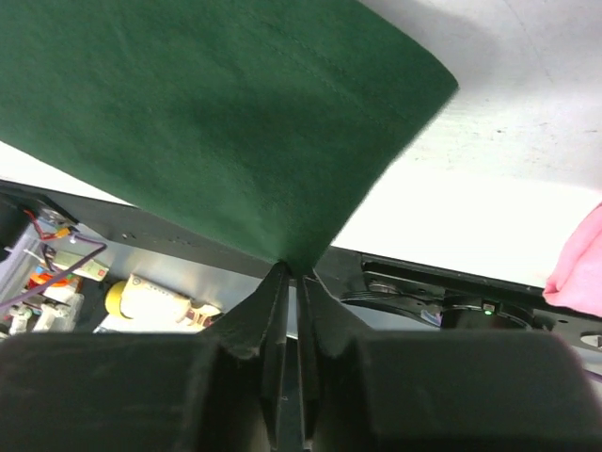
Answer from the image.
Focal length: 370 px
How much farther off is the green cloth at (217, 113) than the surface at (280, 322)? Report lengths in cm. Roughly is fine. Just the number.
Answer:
7
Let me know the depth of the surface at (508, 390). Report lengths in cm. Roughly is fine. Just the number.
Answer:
3
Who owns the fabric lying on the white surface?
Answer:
I can't tell who owns it from a photo.
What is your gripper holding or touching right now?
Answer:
My gripper is at the corner of a dark green cloth and appears to be pinching it.
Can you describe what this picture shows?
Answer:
A dark gripper is at the corner of a piece of fabric on a white surface, with more fabric at the right edge and cables and assorted items beyond the surface's dark edge.
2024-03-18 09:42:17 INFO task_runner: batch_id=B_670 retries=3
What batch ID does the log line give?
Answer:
B_670
